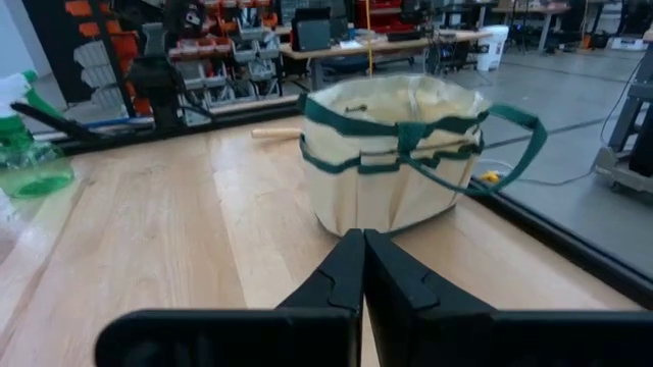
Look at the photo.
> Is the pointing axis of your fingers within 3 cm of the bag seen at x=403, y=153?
No.
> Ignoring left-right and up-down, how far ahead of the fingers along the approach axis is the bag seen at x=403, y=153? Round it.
17 cm.
